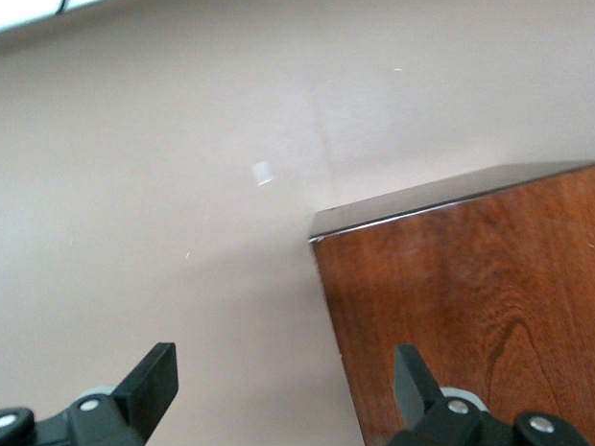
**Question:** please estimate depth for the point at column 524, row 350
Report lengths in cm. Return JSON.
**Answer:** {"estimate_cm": 32.0}

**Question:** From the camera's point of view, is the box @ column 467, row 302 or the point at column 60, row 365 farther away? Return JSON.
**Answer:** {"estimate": "point at column 60, row 365"}

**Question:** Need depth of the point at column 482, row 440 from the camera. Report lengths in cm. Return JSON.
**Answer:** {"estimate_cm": 9.5}

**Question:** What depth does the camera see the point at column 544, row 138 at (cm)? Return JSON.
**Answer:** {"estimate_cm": 48.8}

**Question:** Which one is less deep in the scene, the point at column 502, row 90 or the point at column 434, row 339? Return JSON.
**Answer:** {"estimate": "point at column 434, row 339"}

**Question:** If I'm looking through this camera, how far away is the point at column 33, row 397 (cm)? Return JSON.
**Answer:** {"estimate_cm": 60.5}

